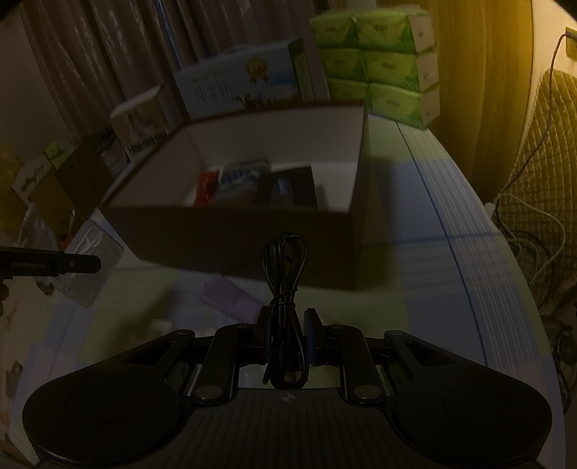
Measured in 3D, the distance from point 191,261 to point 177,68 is 1342 mm.
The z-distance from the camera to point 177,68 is 1120 mm.
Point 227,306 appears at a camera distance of 284 mm.
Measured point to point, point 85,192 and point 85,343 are 1076 mm apart.
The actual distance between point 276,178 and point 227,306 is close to 187 mm.
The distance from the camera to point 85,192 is 1025 mm.
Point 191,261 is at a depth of 335 mm.
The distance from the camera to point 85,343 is 306 mm.
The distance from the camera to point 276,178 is 367 mm.
